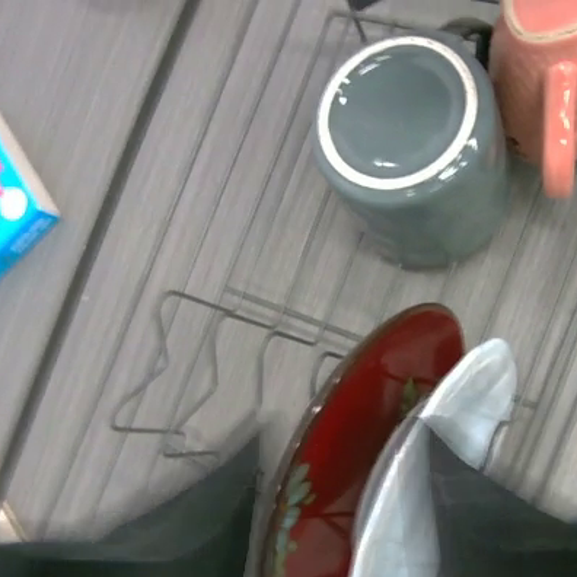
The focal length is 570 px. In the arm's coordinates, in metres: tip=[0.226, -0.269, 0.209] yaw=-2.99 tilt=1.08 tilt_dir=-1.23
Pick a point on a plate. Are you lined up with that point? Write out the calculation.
Plate: pixel (407, 356)
Spot straight below the gripper: (397, 429)
Error right in the image ≈ -0.005 m
Error up in the image ≈ 0.032 m
Image right, in the arm's axes = (cos(yaw), sin(yaw)) = (cos(-2.99), sin(-2.99)) = (-0.989, -0.151)
Image up, in the arm's axes = (-sin(yaw), cos(yaw)) = (0.151, -0.989)
Move = error right × image right + error up × image up = -0.005 × (-0.989, -0.151) + 0.032 × (0.151, -0.989) = (0.010, -0.031) m
Goal = tip + move = (0.226, -0.269) + (0.010, -0.031) = (0.236, -0.300) m
Distance to move = √(0.010² + (-0.031)²) = 0.033 m
Lined up (within 0.02 m)? 0.033 ≥ 0.02, so no
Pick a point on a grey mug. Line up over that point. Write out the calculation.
Grey mug: pixel (410, 142)
Spot straight below the gripper: (397, 429)
Error right in the image ≈ -0.001 m
Error up in the image ≈ 0.122 m
Image right, in the arm's axes = (cos(yaw), sin(yaw)) = (cos(-2.99), sin(-2.99)) = (-0.989, -0.151)
Image up, in the arm's axes = (-sin(yaw), cos(yaw)) = (0.151, -0.989)
Move = error right × image right + error up × image up = -0.001 × (-0.989, -0.151) + 0.122 × (0.151, -0.989) = (0.019, -0.121) m
Goal = tip + move = (0.226, -0.269) + (0.019, -0.121) = (0.245, -0.390) m
Distance to move = √(0.019² + (-0.121)²) = 0.122 m
Lined up before moving (within 0.02 m)? 0.122 ≥ 0.02, so no
